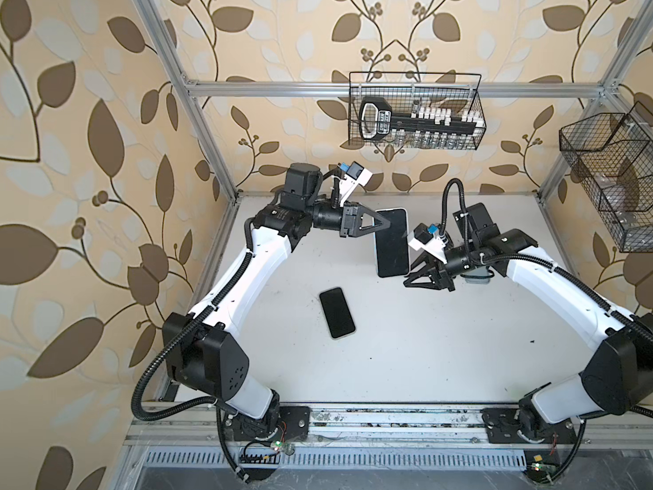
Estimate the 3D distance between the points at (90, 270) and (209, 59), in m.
0.60
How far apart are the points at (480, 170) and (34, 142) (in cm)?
115.6
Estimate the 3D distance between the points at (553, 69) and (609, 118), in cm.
21.8
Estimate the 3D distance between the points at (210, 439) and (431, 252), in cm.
65.0
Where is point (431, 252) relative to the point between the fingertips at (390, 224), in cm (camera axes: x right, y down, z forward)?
8.4, 5.7, -0.9
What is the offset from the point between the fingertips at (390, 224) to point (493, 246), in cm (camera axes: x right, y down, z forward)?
17.8, 4.0, -8.7
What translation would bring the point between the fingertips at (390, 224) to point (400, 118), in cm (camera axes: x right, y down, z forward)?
4.0, -27.6, 18.0
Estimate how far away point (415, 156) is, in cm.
113.4
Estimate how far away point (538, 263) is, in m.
0.53
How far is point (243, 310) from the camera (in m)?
0.47
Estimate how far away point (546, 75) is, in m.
0.92
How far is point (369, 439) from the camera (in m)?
0.74
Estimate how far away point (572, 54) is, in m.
0.88
